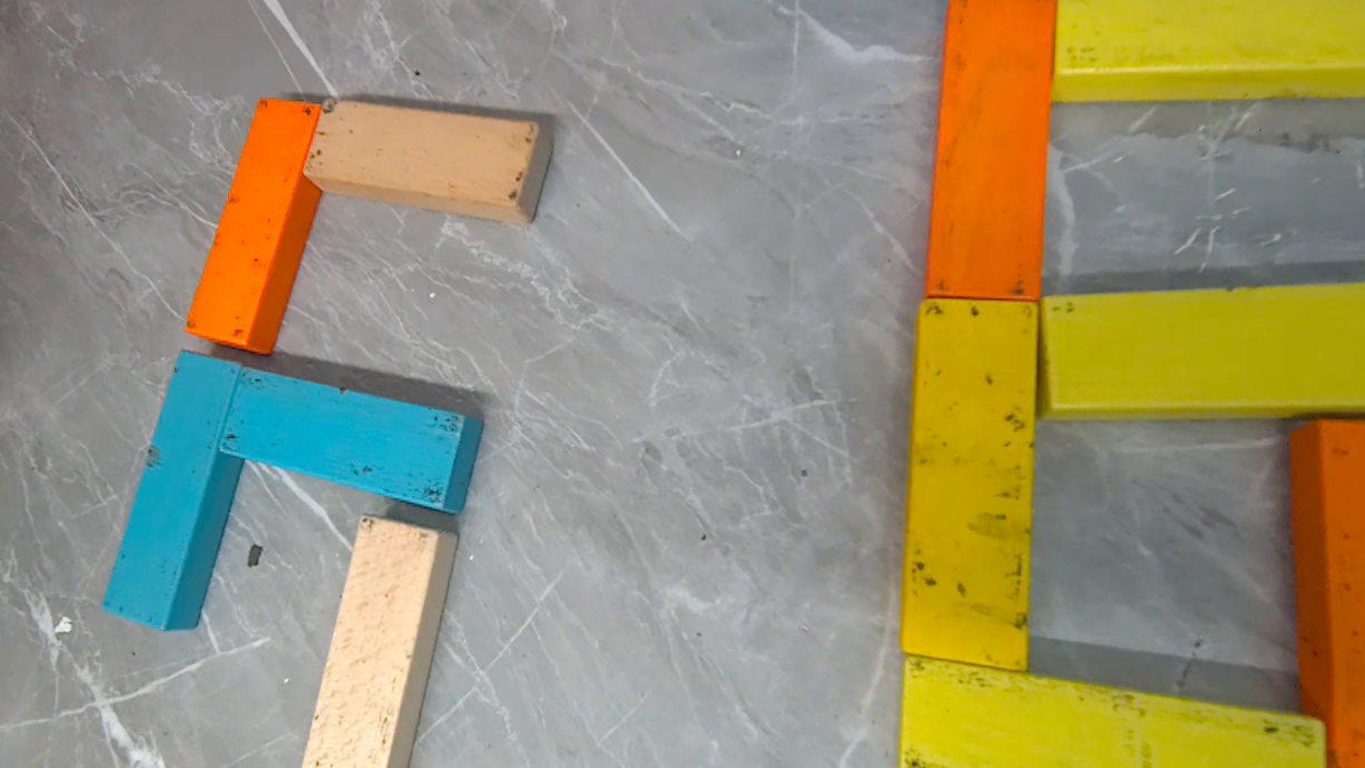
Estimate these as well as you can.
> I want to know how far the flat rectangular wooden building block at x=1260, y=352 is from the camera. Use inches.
Around 7.4 in.
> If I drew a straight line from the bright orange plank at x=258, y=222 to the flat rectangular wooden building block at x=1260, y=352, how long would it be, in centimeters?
Approximately 31.0 cm.
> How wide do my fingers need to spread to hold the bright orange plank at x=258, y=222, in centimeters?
Just about 3.2 cm.
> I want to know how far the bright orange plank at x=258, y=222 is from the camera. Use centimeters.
It's roughly 27.9 cm from the lens.
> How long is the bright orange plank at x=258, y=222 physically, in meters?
0.089 m, roughly.
